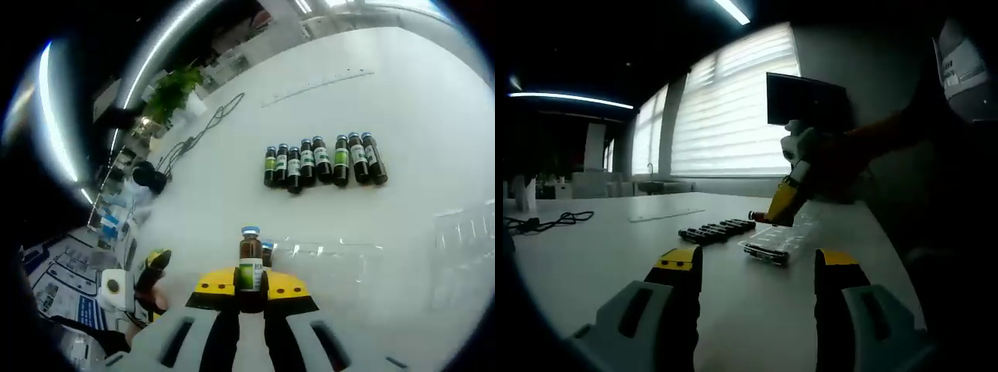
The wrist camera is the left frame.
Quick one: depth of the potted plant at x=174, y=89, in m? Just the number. 0.575
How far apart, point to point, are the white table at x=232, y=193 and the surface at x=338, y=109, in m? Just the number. 0.234
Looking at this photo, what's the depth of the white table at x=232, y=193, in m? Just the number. 0.278
